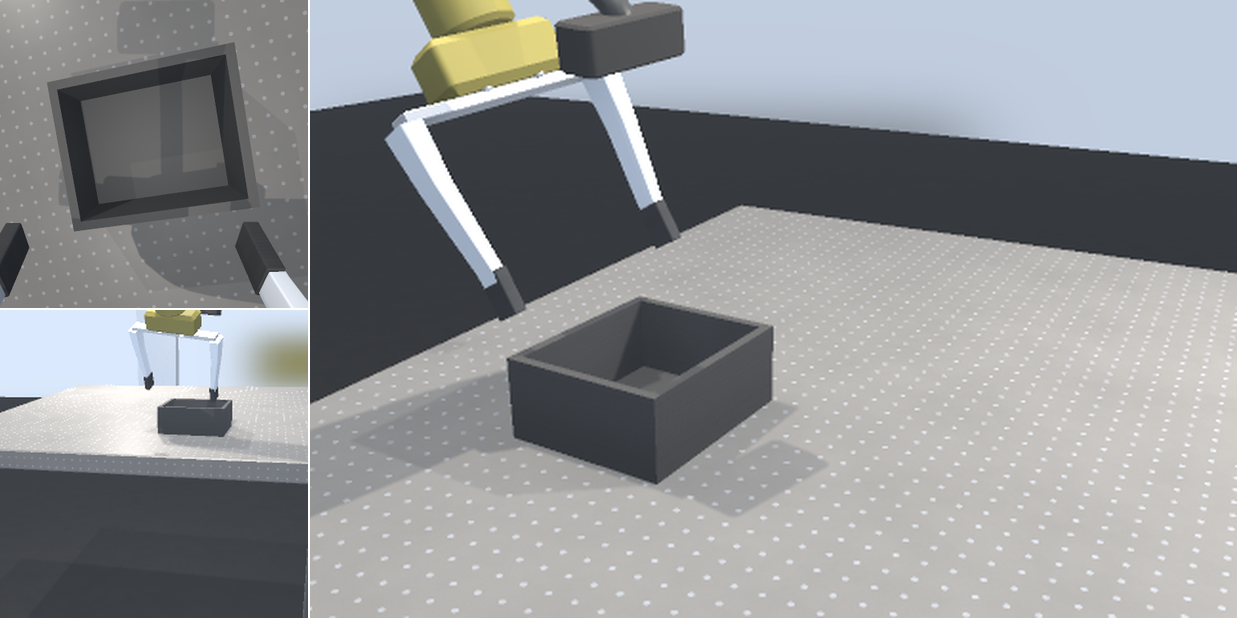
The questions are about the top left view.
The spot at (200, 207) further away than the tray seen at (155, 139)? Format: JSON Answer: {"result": false}
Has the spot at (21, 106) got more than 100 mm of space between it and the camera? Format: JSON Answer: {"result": true}
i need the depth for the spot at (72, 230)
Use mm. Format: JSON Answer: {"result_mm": 191}
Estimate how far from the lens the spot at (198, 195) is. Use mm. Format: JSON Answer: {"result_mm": 165}
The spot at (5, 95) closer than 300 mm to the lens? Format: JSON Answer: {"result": true}
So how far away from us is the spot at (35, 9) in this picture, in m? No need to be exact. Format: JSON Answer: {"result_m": 0.18}
